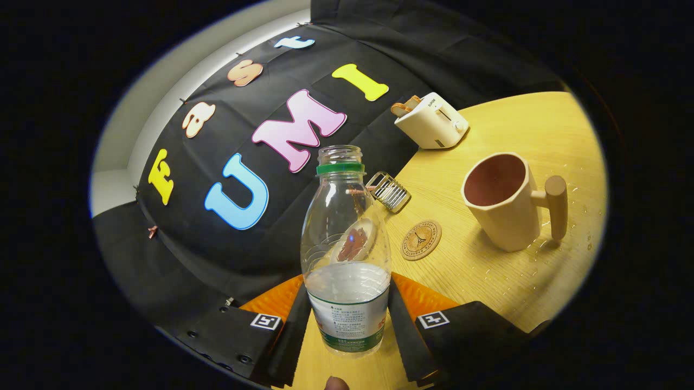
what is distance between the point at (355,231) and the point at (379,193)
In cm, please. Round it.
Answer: 38
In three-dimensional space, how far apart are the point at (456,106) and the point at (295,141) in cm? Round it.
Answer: 94
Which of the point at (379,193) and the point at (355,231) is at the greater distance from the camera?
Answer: point at (379,193)
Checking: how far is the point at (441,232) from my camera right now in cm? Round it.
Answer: 28
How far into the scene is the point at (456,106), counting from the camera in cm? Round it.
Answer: 78
